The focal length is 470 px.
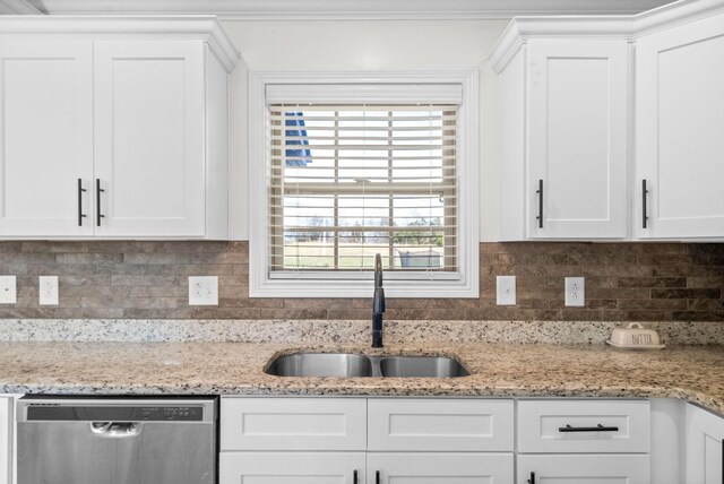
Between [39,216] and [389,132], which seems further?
[389,132]

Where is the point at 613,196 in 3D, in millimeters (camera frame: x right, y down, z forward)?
(982, -179, 1813)

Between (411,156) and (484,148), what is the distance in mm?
343

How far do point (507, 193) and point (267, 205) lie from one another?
1092 mm

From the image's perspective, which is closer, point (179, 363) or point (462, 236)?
point (179, 363)

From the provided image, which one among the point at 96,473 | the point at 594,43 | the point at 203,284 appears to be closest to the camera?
the point at 96,473

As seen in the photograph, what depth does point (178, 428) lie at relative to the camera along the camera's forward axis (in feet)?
4.73

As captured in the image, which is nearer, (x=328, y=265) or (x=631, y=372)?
(x=631, y=372)

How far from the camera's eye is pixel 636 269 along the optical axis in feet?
6.97

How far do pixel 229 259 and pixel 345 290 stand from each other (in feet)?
1.84

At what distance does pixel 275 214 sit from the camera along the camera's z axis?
2242mm

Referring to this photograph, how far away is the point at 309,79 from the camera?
2172 millimetres

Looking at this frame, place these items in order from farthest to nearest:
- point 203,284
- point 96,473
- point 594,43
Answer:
point 203,284
point 594,43
point 96,473

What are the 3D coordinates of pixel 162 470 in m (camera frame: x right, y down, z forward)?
(-0.62, 0.71, 1.45)

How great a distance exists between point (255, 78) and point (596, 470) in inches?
81.1

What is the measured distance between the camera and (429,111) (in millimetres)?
2229

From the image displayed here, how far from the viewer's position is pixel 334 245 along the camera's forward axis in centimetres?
223

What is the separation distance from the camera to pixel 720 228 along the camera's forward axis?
1.65 meters

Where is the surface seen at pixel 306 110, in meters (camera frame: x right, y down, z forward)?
(-0.27, -0.63, 2.21)

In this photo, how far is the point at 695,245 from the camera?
83.1 inches

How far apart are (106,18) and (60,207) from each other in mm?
754

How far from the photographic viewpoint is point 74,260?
2141mm

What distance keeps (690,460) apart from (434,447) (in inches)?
30.8
